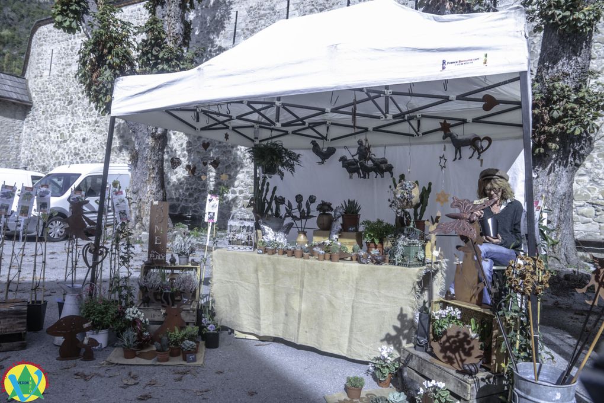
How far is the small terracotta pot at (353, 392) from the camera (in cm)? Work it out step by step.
Edge pixels: (344, 389), (361, 392)
Real span ~ 11.8 cm
Span in pixels = sqrt((361 - 344)**2 + (392 - 389)**2) = 17 px
Focal length ~ 430 px
Depth = focal length * real span / span in pixels = 430 * 11.8 / 17 = 298.5 cm
